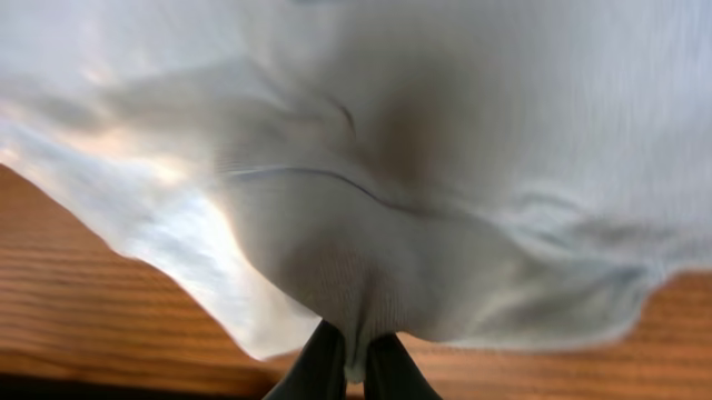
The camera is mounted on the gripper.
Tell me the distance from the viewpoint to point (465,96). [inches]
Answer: About 4.1 inches.
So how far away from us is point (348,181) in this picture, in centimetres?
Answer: About 12.1 centimetres.
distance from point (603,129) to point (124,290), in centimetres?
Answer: About 19.3 centimetres.
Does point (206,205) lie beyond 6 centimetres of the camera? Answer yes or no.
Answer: Yes.
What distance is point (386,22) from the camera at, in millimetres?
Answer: About 101 millimetres.
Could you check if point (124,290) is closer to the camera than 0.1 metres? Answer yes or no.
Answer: No.
